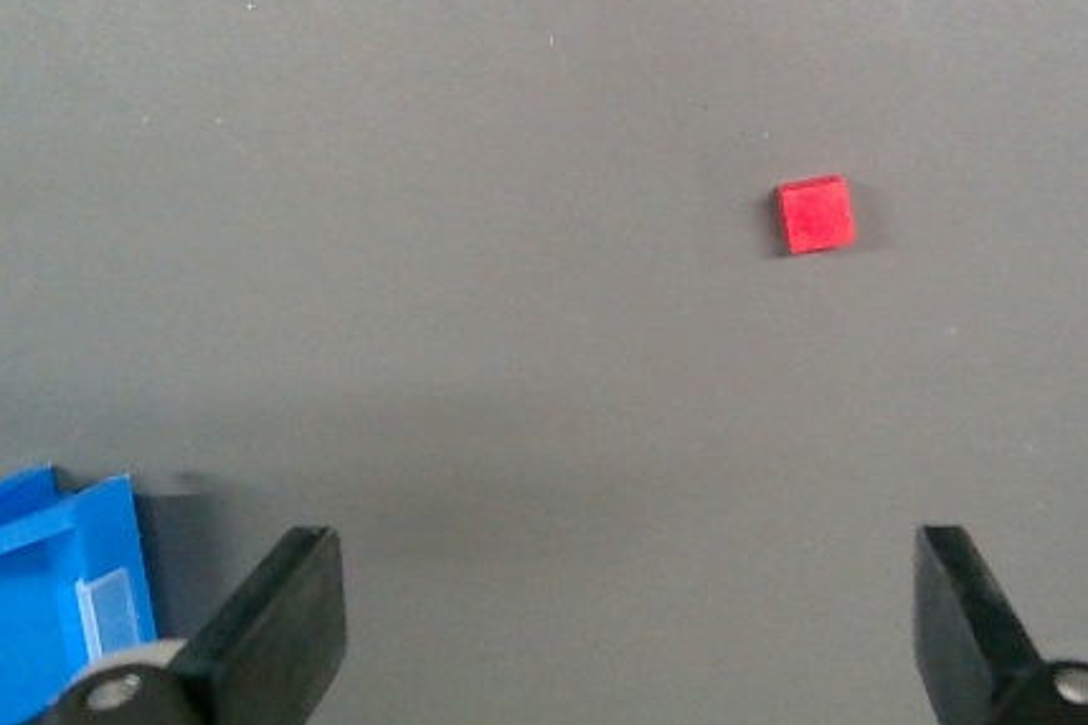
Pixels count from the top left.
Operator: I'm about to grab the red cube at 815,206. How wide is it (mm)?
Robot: 41 mm
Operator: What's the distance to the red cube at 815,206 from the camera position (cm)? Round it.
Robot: 57 cm
